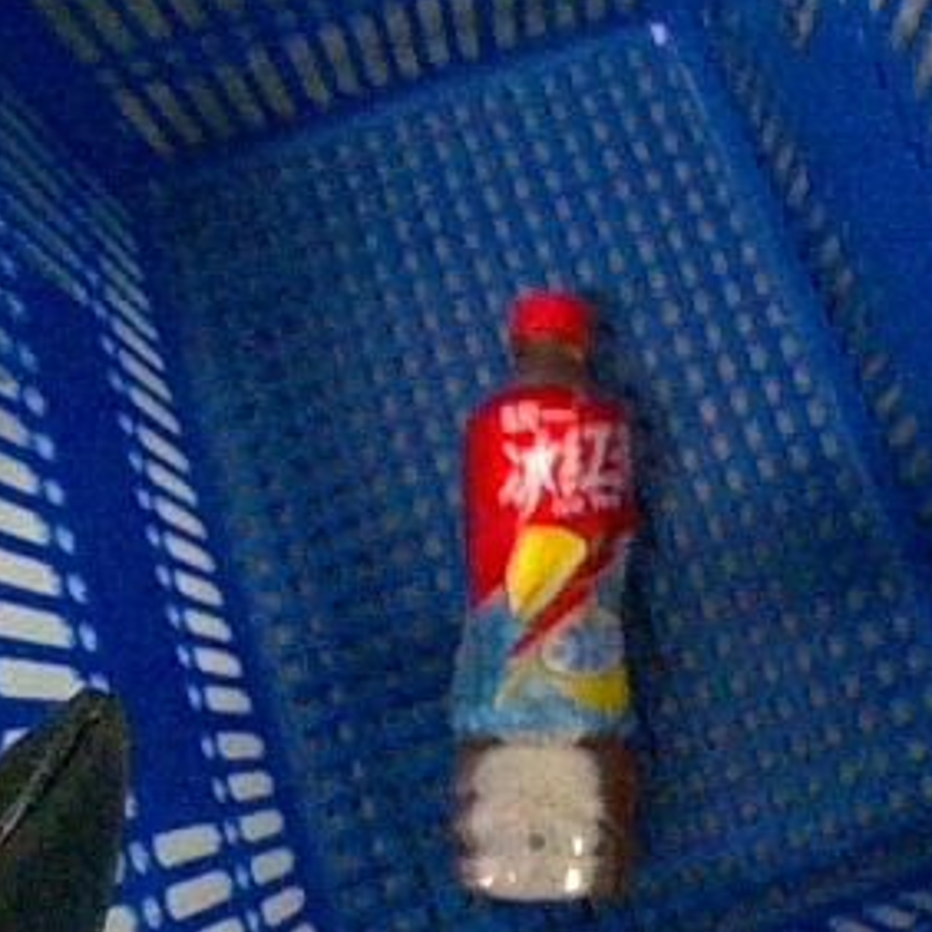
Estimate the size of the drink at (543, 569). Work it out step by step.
Physical size ≈ 22.9 cm
Edge pixels: (543, 292), (543, 900)
Apparent size = 900 − 292 = 608 px
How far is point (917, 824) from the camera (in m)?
0.483
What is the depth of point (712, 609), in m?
0.509
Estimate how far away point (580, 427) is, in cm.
48.1
